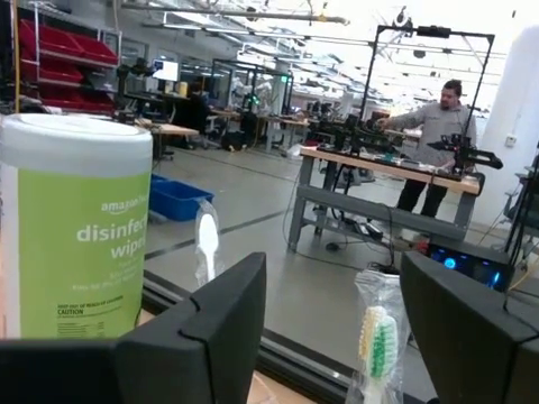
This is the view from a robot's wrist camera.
To grasp the green label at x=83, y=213, the jaws have to slide left.
The axial distance from the jaws to the green label is 14.6 centimeters.
